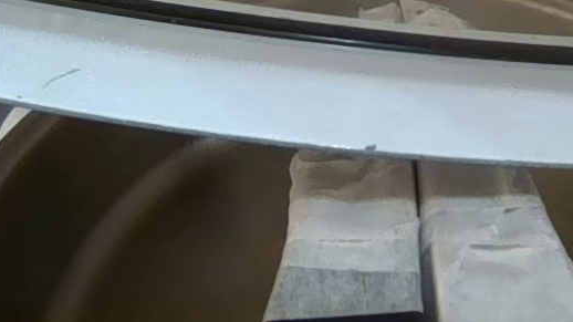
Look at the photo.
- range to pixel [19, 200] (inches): 13.4
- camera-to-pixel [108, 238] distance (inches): 15.0
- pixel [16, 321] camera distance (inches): 12.8
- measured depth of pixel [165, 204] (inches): 15.7
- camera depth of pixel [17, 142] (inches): 13.6
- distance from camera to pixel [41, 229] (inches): 13.9
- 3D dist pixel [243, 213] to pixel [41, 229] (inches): 4.0
